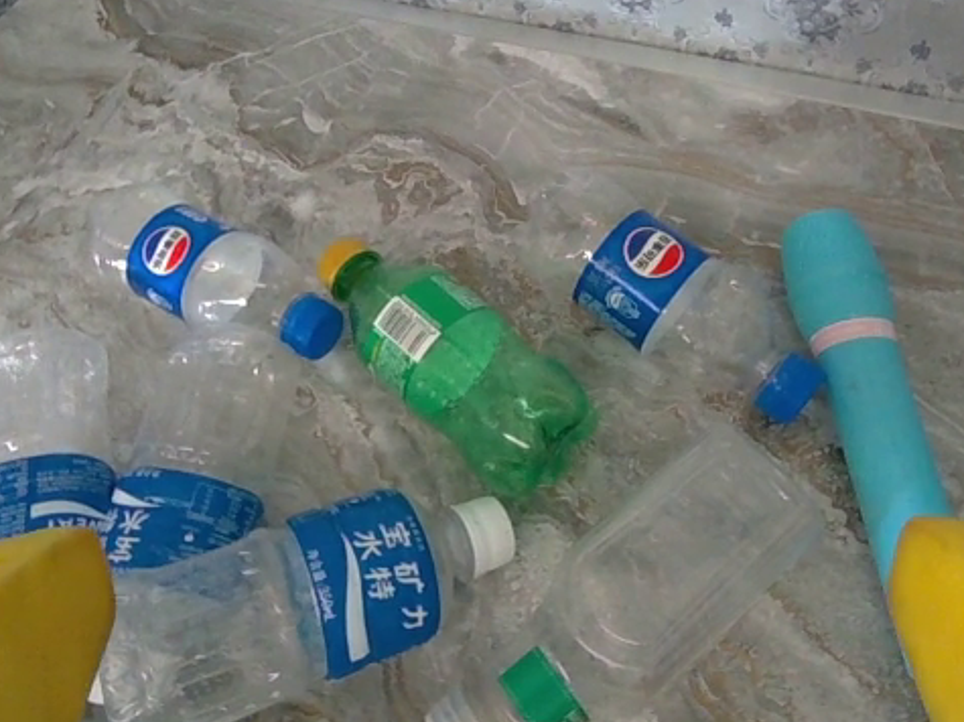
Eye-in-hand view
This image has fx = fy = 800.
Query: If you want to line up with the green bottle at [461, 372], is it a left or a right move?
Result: Left
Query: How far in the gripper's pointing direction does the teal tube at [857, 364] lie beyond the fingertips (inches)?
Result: 8.7 in
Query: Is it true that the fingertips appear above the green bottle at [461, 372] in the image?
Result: No
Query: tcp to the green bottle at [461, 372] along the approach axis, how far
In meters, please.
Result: 0.222 m
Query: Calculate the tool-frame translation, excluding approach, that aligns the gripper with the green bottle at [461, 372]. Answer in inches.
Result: Left: 0.6 in, down: 4.6 in
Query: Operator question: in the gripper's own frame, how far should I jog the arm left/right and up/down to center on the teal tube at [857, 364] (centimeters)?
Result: Right: 15.7 cm, down: 11.3 cm
